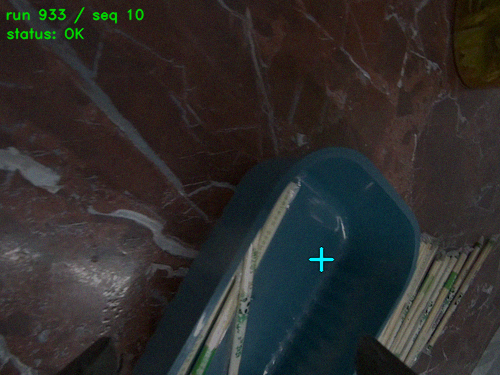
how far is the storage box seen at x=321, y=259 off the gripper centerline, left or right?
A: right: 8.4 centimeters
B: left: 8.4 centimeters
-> A
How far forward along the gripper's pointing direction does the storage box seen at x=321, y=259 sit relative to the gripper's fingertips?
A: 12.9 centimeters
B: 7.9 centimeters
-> A
